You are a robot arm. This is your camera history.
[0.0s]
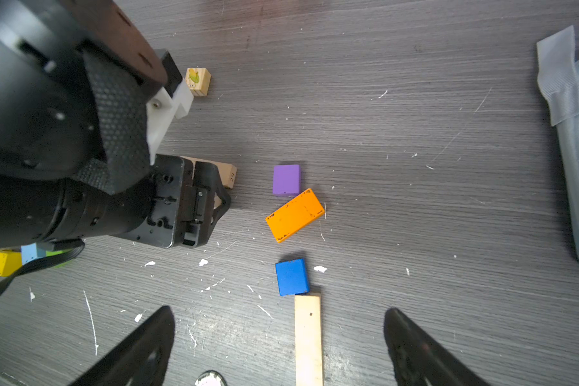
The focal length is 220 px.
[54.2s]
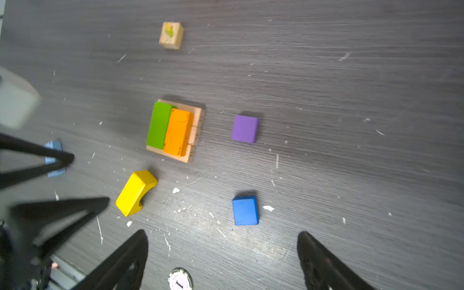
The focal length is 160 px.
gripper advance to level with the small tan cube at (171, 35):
229 millimetres
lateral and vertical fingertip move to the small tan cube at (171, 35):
left by 72 millimetres, up by 118 millimetres
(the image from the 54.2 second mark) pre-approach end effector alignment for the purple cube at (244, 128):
right by 30 millimetres, up by 14 millimetres
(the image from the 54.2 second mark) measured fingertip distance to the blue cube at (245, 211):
114 millimetres
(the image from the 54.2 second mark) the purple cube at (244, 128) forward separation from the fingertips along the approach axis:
132 millimetres
